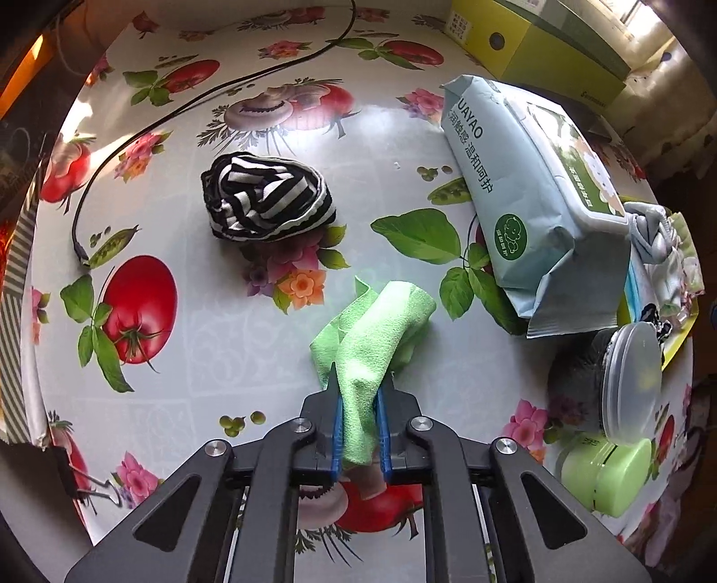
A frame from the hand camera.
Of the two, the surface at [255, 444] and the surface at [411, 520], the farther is the surface at [411, 520].
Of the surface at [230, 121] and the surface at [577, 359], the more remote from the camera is the surface at [230, 121].
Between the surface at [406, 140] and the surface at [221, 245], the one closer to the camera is the surface at [221, 245].
